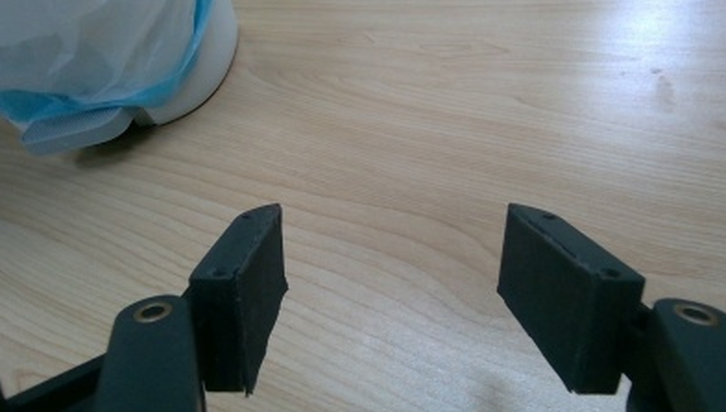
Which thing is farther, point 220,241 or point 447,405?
point 447,405

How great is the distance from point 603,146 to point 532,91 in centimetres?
5.5

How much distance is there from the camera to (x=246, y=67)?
315mm

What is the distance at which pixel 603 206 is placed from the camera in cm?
17.4

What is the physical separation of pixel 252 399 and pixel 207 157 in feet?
0.50

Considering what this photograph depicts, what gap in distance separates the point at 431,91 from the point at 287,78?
0.11 meters

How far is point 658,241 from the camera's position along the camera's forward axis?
0.521ft

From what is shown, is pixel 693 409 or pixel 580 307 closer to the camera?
pixel 693 409

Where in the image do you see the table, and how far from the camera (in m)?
(483, 108), 0.231 m

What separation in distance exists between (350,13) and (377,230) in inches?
9.37

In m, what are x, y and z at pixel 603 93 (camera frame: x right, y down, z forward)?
(0.131, -0.062, 0.221)

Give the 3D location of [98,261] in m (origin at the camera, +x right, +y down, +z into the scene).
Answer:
(-0.137, 0.029, 0.205)

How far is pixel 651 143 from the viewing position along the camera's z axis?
7.57 inches

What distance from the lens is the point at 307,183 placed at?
0.21 meters

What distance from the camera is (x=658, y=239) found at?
16.0cm

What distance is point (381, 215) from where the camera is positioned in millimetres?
192

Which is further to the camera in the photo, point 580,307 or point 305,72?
point 305,72

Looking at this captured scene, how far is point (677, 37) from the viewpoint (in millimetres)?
241
